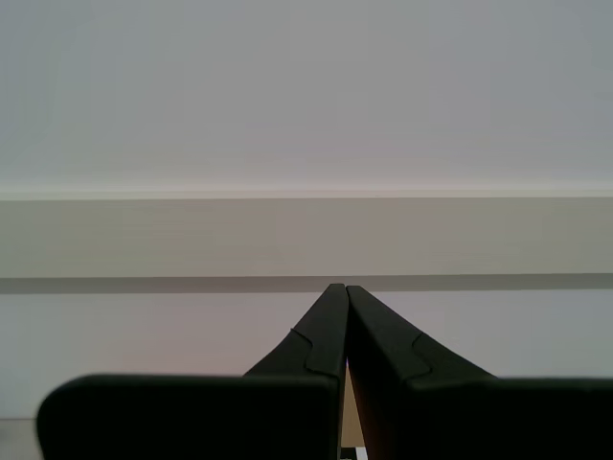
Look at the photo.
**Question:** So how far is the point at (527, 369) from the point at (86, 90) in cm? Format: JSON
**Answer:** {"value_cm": 62.8}

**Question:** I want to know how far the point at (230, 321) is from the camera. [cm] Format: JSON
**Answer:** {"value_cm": 47.0}

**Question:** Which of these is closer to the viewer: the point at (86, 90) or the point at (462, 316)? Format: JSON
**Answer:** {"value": "point at (86, 90)"}

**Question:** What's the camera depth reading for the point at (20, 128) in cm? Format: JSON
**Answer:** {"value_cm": 39.7}

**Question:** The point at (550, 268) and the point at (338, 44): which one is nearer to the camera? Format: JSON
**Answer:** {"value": "point at (338, 44)"}

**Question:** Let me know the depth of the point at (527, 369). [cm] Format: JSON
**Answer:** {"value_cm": 48.8}

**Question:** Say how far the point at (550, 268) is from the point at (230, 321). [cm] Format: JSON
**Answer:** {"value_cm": 39.1}

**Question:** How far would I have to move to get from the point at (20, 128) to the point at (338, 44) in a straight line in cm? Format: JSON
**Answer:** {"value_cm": 35.1}

